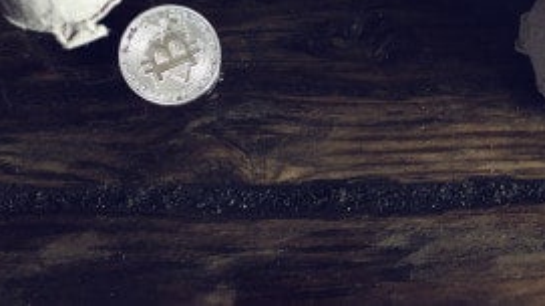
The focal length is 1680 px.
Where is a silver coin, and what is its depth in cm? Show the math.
Location: (169, 55)
Opposite edges: (119, 49), (220, 61)
Size in pixels = √((220 - 119)² + (61 - 49)²) = 102 px
Actual size ≈ 3.9 cm
Distance = focal length × actual size / size in pixels = 1680 × 3.9 / 102 = 64.2 cm
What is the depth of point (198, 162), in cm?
65.0
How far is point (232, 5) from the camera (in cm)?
66.1
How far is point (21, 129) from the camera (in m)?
0.65
